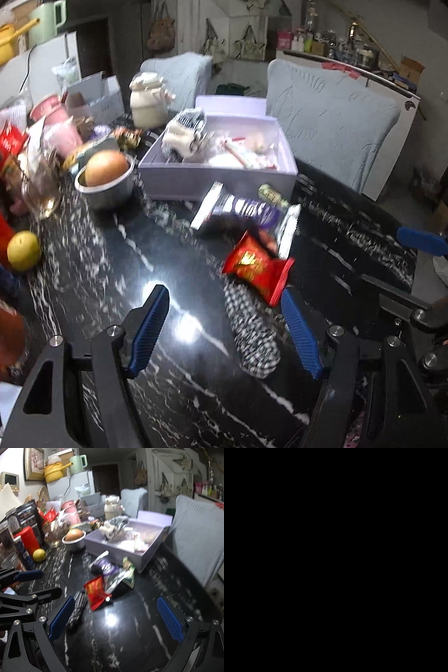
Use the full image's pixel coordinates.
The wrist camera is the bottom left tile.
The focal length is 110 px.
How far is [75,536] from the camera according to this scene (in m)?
0.361

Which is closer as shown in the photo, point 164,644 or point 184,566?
point 164,644

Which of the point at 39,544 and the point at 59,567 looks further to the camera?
the point at 39,544

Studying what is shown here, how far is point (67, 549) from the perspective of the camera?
0.395 meters

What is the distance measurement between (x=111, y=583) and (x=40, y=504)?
2.537 ft

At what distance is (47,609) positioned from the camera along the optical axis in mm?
212

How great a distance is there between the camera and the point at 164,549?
354 mm

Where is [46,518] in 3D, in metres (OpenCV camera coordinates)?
(-0.341, -0.218, 0.444)

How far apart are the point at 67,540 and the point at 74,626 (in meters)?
0.291

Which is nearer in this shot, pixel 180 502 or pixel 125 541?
pixel 125 541

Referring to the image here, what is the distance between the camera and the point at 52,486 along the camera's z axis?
2.610 ft

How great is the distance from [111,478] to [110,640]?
415.3 centimetres

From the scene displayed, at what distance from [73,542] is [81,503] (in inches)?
17.98

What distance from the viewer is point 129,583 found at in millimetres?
244

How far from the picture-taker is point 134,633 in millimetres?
159

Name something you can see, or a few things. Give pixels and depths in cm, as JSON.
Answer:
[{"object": "checked sock", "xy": [77, 610], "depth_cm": 19.6}]

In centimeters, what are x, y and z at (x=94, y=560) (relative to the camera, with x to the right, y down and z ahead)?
(-5.8, 0.2, 34.4)

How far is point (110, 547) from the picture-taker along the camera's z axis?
297mm
